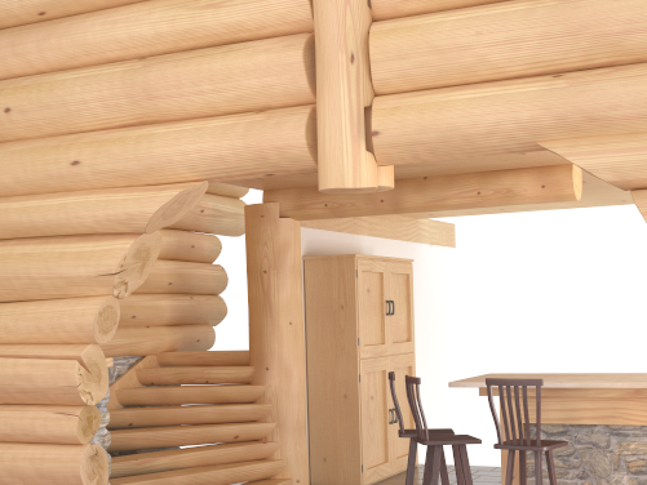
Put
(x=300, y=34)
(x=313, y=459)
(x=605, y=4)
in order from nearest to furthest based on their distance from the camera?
(x=605, y=4)
(x=300, y=34)
(x=313, y=459)

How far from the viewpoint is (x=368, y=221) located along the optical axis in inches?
549

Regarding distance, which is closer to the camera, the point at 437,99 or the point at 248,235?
the point at 437,99

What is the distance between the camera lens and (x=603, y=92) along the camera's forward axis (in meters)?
6.84

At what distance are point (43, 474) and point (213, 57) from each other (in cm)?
326

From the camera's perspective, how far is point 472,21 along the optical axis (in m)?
7.17

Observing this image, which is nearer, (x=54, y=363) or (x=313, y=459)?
(x=54, y=363)

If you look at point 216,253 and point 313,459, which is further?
point 216,253

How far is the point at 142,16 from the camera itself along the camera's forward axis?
8175 millimetres

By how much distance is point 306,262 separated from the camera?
1207 centimetres

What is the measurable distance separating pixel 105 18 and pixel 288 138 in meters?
1.79

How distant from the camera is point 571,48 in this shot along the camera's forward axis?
697 centimetres

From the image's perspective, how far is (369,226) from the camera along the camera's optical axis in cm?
1397

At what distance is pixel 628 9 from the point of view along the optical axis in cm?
681

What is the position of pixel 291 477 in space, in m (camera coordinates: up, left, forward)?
(-2.31, 0.31, 11.13)

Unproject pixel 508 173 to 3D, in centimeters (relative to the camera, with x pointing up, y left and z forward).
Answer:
(60, -162, 1044)

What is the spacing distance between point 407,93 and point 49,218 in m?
2.81

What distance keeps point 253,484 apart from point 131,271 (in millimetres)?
3245

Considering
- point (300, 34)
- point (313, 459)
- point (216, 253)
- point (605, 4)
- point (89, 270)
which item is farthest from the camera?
point (216, 253)

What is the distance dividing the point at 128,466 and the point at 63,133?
120 inches

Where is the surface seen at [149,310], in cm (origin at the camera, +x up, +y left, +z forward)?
(-68, 175, 1140)

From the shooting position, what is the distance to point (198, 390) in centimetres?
1107

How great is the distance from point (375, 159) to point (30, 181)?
269 cm
